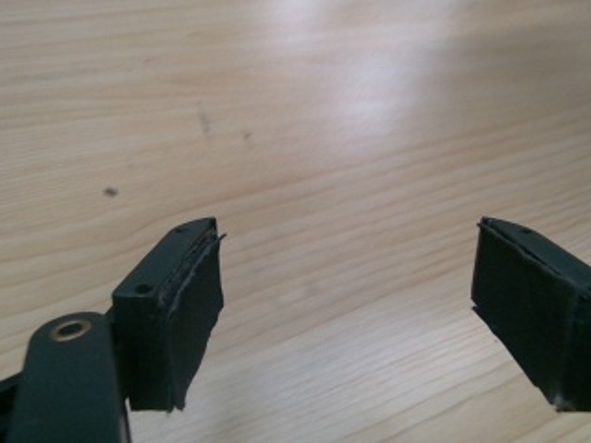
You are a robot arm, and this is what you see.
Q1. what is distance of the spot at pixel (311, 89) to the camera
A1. 0.259 meters from the camera.

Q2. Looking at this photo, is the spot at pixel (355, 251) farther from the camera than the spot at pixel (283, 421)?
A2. Yes.

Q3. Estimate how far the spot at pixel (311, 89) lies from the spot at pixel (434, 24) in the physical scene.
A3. Roughly 0.146 meters.

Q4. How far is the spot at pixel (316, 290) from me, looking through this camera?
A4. I'd say 0.171 meters.

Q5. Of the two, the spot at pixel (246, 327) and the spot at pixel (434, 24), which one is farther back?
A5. Probably the spot at pixel (434, 24).

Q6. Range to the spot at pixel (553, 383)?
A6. Roughly 0.073 meters from the viewpoint.

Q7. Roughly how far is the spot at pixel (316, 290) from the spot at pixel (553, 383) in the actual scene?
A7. ~0.105 meters

